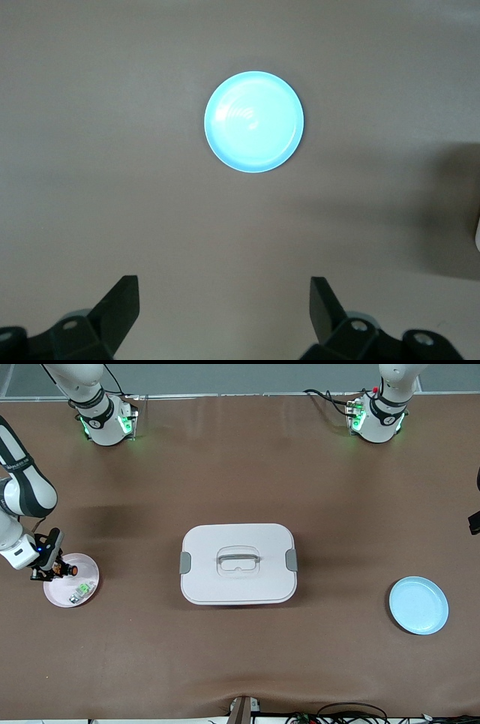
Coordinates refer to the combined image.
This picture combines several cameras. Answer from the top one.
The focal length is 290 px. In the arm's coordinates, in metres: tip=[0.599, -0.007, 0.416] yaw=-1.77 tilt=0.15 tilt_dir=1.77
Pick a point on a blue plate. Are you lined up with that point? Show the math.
Blue plate: at (254, 121)
Going straight down, the gripper lands at: (266, 183)
Error right in the picture ≈ -0.020 m
Error up in the picture ≈ 0.119 m
Picture right, in the arm's axes = (cos(yaw), sin(yaw)) = (cos(-1.77), sin(-1.77)) = (-0.198, -0.980)
Picture up, in the arm's axes = (-sin(yaw), cos(yaw)) = (0.980, -0.198)
Move = error right · picture right + error up · picture up = -0.020 · (-0.198, -0.980) + 0.119 · (0.980, -0.198) = (0.121, -0.004) m
Goal = tip + move = (0.599, -0.007) + (0.121, -0.004) = (0.720, -0.011) m
Length of the move = √(0.121² + (-0.004)²) = 0.121 m
Lined up (within 0.02 m)? 0.121 ≥ 0.02, so no
